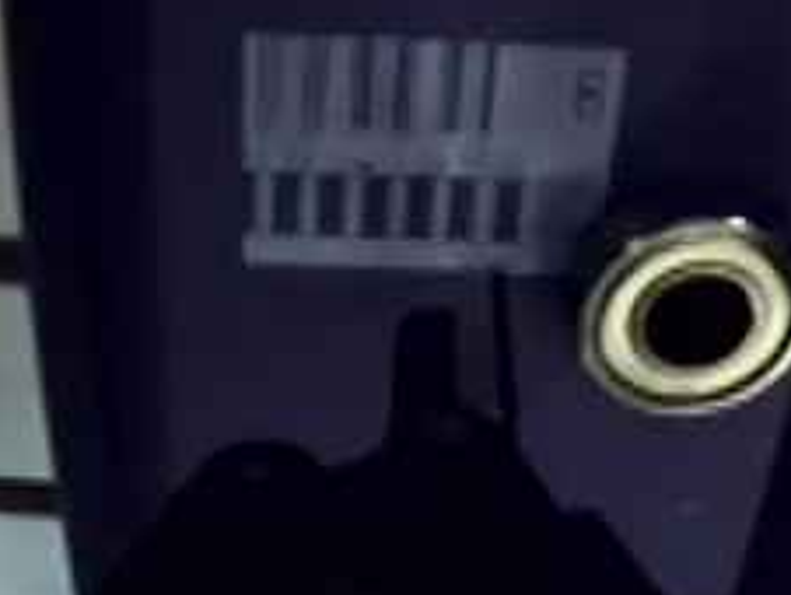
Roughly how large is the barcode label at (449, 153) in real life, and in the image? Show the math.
True size: about 5.0 cm
Edges: (243, 148), (611, 158)
Apparent size = sqrt((611 - 243)^2 + (158 - 148)^2) = 368 px
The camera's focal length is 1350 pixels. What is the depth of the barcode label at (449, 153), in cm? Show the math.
Depth = focal length * true size / apparent size = 1350 * 5.0 / 368 = 18.3 cm
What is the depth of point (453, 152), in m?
0.18
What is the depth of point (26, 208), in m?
0.15
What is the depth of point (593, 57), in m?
0.18
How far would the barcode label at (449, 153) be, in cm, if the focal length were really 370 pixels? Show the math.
Depth = focal length * true size / apparent size = 370 * 5.0 / 368 = 5.0 cm
